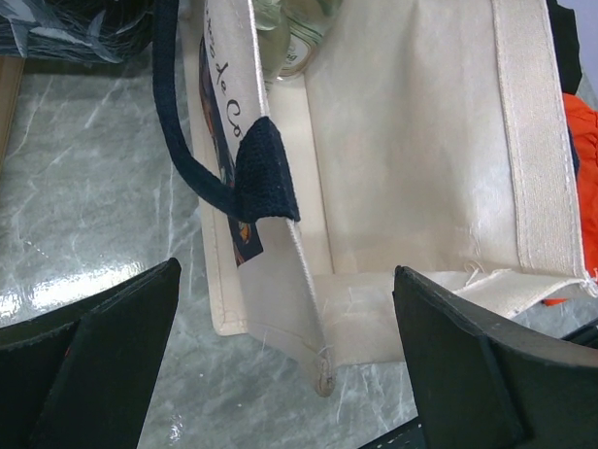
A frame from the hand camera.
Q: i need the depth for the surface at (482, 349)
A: 7.3 cm
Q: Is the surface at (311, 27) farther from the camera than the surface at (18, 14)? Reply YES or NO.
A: YES
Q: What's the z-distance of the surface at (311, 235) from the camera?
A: 40.2 cm
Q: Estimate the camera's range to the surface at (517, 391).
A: 6.1 cm
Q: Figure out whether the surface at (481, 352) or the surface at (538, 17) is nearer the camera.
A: the surface at (481, 352)
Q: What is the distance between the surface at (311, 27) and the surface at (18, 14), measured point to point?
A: 23.3 cm
